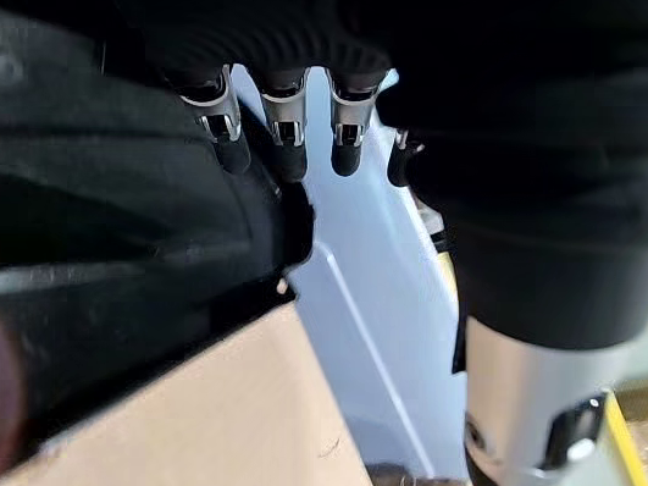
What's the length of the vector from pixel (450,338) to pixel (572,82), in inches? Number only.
9.2
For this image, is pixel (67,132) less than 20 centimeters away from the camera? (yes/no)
yes
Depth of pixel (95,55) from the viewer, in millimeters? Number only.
148
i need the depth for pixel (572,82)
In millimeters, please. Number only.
46
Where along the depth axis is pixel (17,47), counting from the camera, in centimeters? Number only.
12.7
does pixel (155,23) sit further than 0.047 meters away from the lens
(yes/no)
yes
